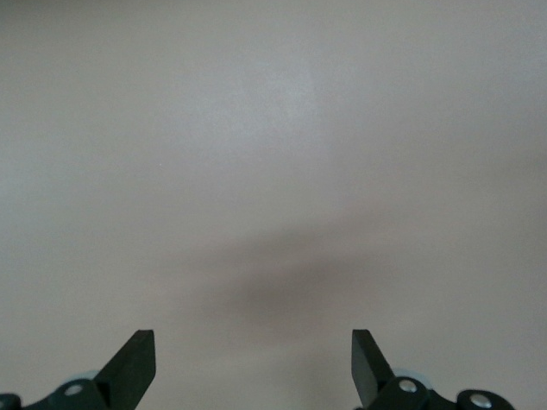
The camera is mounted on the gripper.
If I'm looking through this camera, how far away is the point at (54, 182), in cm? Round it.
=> 56
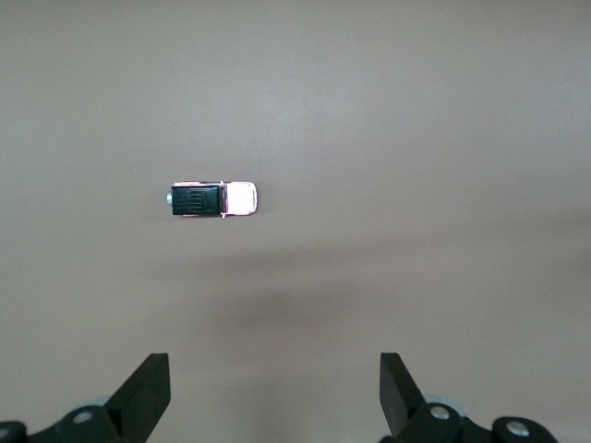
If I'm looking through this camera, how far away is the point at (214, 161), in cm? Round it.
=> 57
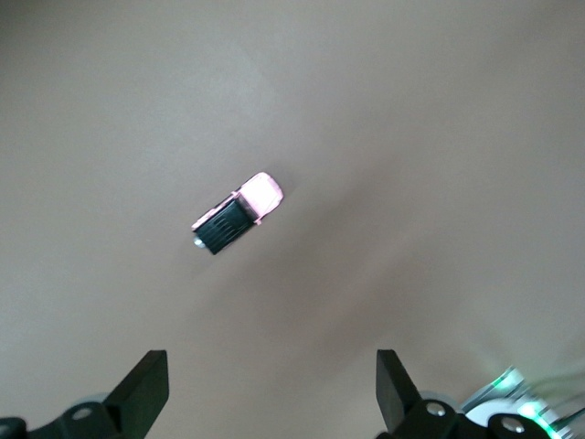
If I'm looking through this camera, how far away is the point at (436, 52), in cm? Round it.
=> 49
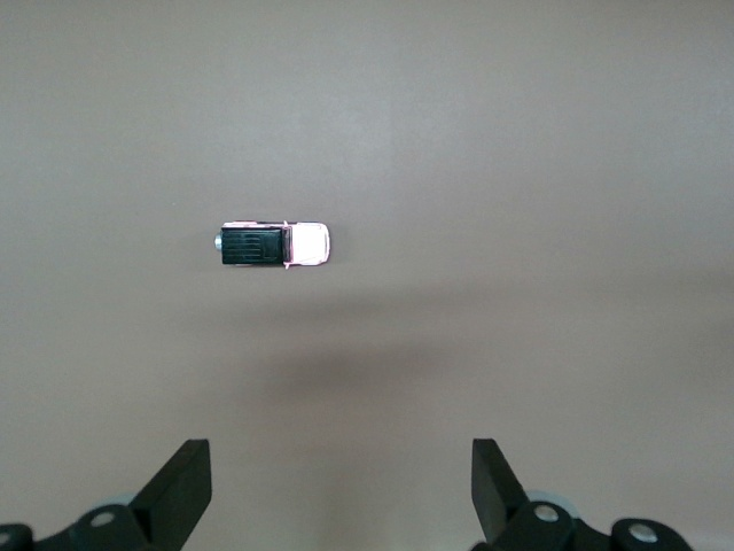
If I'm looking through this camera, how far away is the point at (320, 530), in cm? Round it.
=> 62
